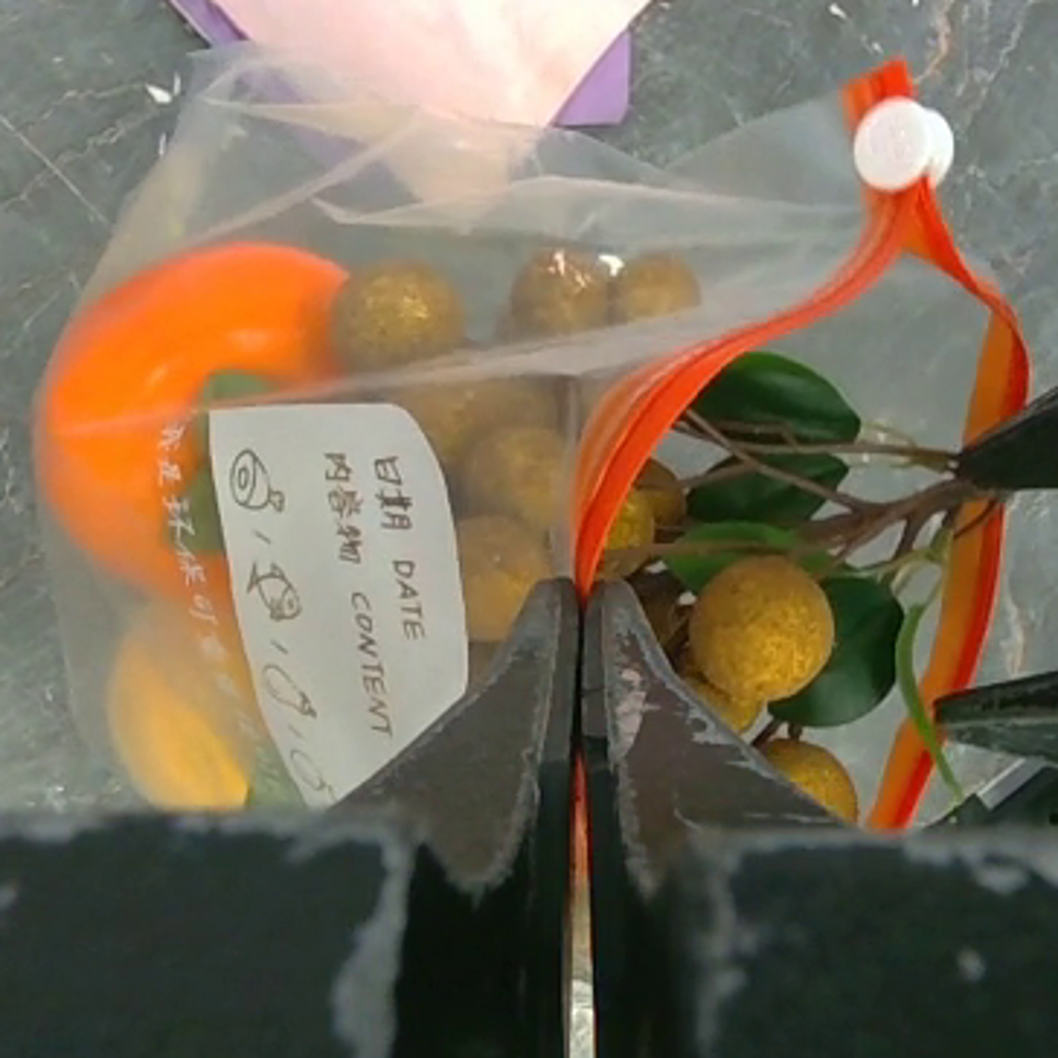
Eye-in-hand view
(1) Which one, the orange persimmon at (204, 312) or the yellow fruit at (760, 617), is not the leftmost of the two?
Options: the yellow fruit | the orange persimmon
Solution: the yellow fruit
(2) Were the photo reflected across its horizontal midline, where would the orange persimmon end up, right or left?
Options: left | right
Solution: left
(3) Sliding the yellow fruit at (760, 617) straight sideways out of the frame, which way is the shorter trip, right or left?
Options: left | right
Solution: right
